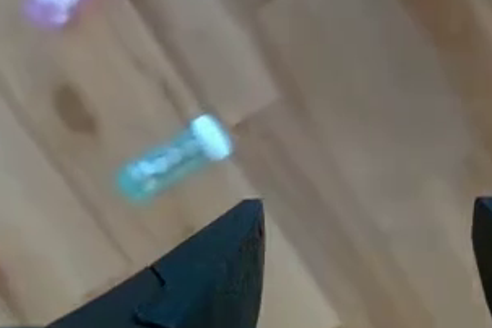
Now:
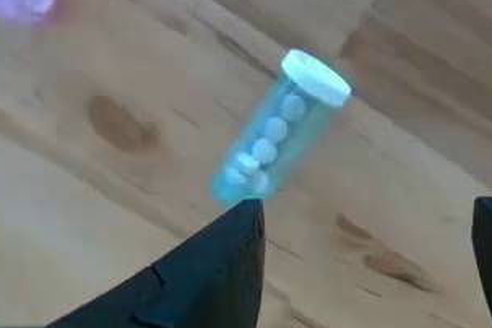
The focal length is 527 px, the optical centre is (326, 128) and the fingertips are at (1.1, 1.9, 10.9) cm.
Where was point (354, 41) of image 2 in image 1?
[243, 124]
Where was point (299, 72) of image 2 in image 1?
[201, 131]
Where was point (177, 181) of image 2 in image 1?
[95, 161]
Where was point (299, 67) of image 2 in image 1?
[202, 129]
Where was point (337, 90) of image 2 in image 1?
[220, 150]
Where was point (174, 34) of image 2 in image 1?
[134, 71]
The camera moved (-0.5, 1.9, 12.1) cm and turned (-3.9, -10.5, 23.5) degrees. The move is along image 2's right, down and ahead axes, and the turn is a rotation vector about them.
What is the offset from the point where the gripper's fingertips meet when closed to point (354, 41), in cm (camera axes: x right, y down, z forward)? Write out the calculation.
In image 1: (243, 124)
Lens distortion: small
Without the rotation = (243, 124) rotated by (3.9, 10.5, -23.5) degrees = (336, 103)
Disparity in y = 103 − 41 = 62 px
Pixels from centre = 103 − 128 = -25 px
Depth = (focal length × move down − pixels from centre × move ahead) ÷ disparity = (527 × 1.9 − (-25) × 12.1) ÷ 62 = (1001.3 − (-302.5)) ÷ 62 = 1303.8 ÷ 62 = 21.0 cm
Right of the camera = (x − centre x) × depth ÷ focal length = (354 − 326) × 21.0 ÷ 527 = 1.1 cm
Down from the camera = (y − centre y) × depth ÷ focal length = (41 − 128) × 21.0 ÷ 527 = -3.5 cm
From the fingertips = (right, down, depth) − fingertips = (1.1, -3.5, 21.0) − (1.1, 1.9, 10.9) = (0.0, -5.4, 10.1) cm
Would closing now pinch that exact spot? no
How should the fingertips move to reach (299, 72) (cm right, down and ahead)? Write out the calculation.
In image 1: (201, 131)
Lens distortion: small
Without the rotation = (201, 131) rotated by (3.9, 10.5, -23.5) degrees = (301, 125)
Disparity in y = 125 − 72 = 53 px
Pixels from centre = 125 − 128 = -3 px
Depth = (focal length × move down − pixels from centre × move ahead) ÷ disparity = (527 × 1.9 − (-3) × 12.1) ÷ 53 = (1001.3 − (-36.3)) ÷ 53 = 1037.6 ÷ 53 = 19.6 cm
Right of the camera = (x − centre x) × depth ÷ focal length = (299 − 326) × 19.6 ÷ 527 = -1.0 cm
Down from the camera = (y − centre y) × depth ÷ focal length = (72 − 128) × 19.6 ÷ 527 = -2.1 cm
From the fingertips = (right, down, depth) − fingertips = (-1.0, -2.1, 19.6) − (1.1, 1.9, 10.9) = (-2.1, -4.0, 8.7) cm
Would closing now pinch that exact spot? no
